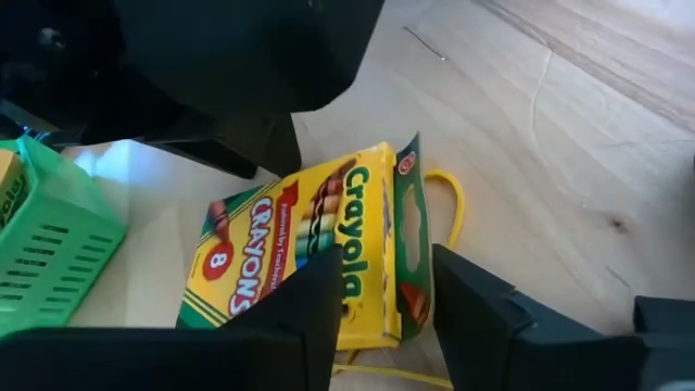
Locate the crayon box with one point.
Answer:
(304, 261)

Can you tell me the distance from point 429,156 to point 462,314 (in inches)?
2.73

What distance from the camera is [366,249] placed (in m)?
0.110

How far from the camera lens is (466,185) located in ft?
0.398

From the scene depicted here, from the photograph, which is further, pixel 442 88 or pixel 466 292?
pixel 442 88

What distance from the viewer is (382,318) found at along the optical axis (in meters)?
0.099

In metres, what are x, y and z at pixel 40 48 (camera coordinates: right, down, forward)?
(-0.076, -0.037, 0.085)

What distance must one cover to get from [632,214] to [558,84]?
0.165 feet

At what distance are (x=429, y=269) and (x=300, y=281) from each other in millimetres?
42

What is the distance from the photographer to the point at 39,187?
0.587ft

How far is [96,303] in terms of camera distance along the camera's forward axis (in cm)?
21.4

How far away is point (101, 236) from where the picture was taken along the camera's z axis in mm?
212

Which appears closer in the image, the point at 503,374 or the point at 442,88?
the point at 503,374

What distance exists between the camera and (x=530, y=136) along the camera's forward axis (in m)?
0.116

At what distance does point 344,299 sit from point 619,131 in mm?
96

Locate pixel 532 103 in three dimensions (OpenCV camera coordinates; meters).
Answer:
(0.063, -0.033, 0.120)

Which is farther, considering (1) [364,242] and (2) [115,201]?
(2) [115,201]

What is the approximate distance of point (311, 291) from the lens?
7.2 cm
